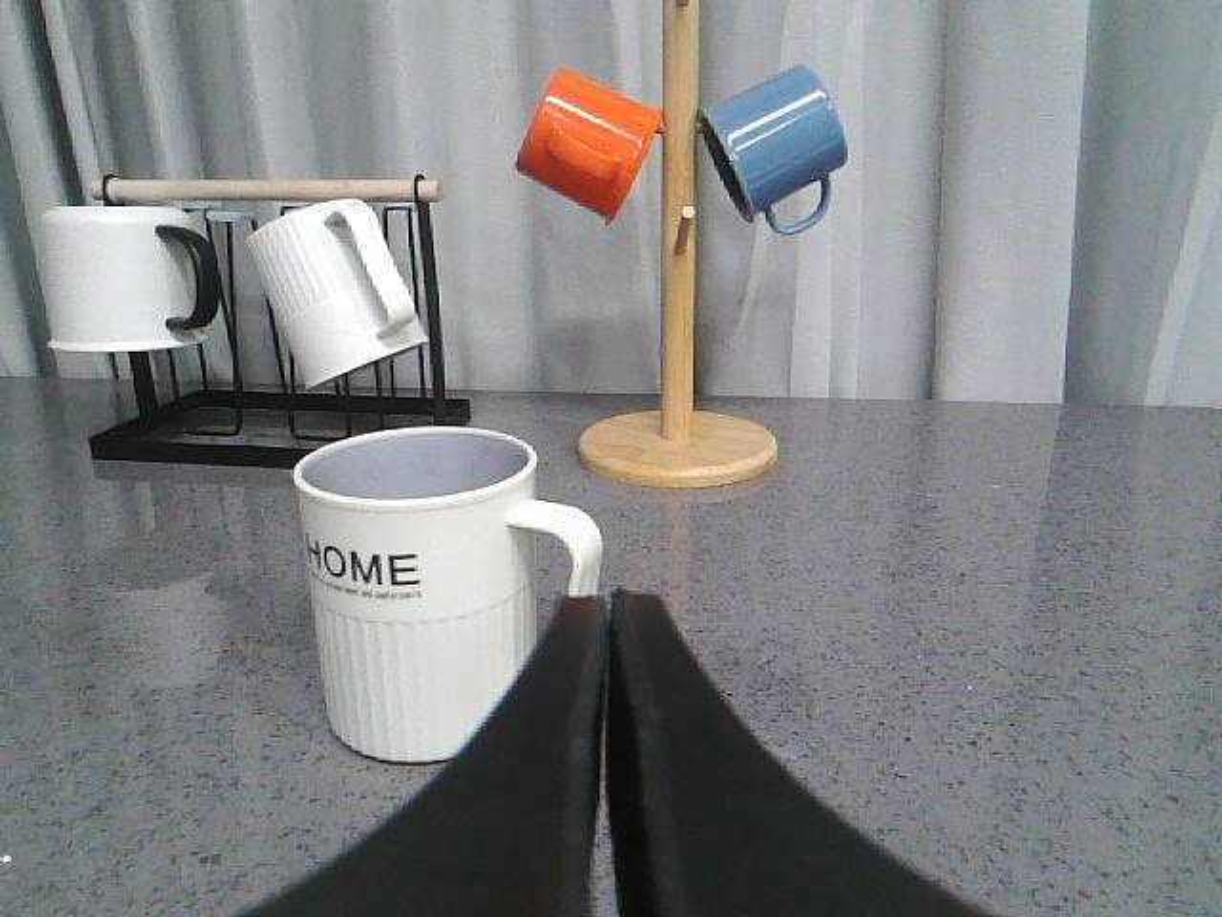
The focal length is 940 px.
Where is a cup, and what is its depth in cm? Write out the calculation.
Location: (422, 583)
Edges: (313, 610), (601, 569)
Span in the image = sqrt((601 - 313)^2 + (610 - 569)^2) = 291 px
Physical span: about 9.7 cm
Distance from the camera = focal length * physical span / span in the image = 940 * 9.7 / 291 = 31.3 cm
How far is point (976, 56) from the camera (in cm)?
66.7
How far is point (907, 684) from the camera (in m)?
0.369
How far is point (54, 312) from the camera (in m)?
0.592
